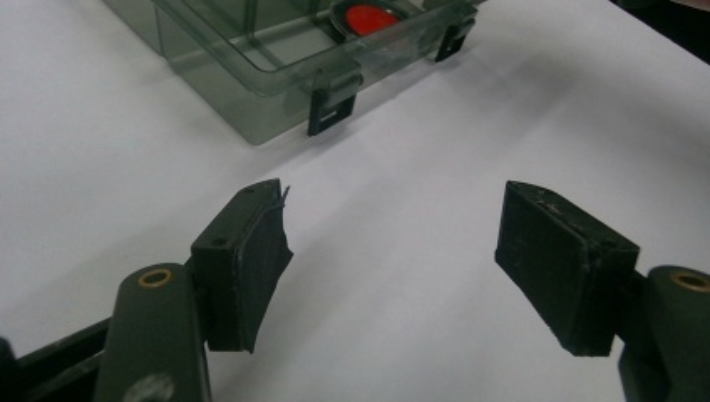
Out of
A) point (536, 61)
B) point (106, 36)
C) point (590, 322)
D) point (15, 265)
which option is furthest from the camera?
point (536, 61)

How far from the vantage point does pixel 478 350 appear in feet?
0.458

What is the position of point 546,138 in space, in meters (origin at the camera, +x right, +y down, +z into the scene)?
(0.123, -0.041, 0.233)

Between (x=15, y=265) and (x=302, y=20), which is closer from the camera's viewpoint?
(x=15, y=265)

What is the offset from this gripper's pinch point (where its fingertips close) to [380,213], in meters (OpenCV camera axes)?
(0.002, 0.003, 0.049)

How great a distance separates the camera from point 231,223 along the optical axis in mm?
74

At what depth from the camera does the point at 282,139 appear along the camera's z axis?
0.166 metres

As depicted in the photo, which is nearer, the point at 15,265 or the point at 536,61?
the point at 15,265

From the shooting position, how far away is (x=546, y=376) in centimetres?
14.2

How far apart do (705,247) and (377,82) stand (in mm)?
224

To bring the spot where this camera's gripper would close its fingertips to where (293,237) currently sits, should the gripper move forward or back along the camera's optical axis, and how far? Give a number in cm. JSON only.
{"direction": "forward", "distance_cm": 3.0}

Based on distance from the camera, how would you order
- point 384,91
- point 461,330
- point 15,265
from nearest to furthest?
1. point 15,265
2. point 461,330
3. point 384,91

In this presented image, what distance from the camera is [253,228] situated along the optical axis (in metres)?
0.074

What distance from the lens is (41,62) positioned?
5.87 inches

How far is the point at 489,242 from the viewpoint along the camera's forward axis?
0.171 m

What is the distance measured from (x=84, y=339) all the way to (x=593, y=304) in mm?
89

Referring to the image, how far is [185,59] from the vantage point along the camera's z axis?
15.4 centimetres

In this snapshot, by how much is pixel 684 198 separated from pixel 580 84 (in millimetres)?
110

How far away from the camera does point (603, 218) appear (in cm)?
20.7

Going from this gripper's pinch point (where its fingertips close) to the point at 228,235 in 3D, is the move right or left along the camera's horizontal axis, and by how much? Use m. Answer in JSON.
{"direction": "left", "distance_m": 0.034}

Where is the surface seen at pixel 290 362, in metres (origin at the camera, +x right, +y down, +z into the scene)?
(-0.021, 0.052, 0.118)

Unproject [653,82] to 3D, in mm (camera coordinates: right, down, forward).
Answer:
(274, -109, 330)

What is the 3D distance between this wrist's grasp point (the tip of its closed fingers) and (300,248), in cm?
4.5

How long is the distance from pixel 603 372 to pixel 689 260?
0.114 metres

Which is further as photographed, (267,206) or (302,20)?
(302,20)

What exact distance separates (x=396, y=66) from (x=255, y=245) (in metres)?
0.164

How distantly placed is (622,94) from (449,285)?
266mm
